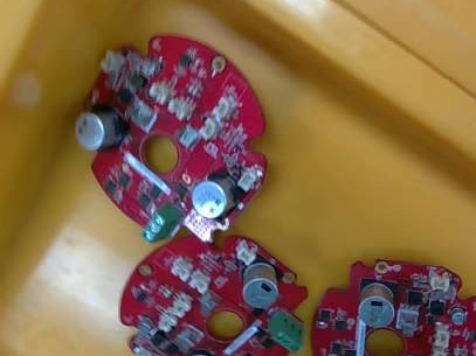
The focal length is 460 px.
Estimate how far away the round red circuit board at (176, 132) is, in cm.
20.8
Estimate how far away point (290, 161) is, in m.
0.217
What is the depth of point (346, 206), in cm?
22.0
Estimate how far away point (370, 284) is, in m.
0.221
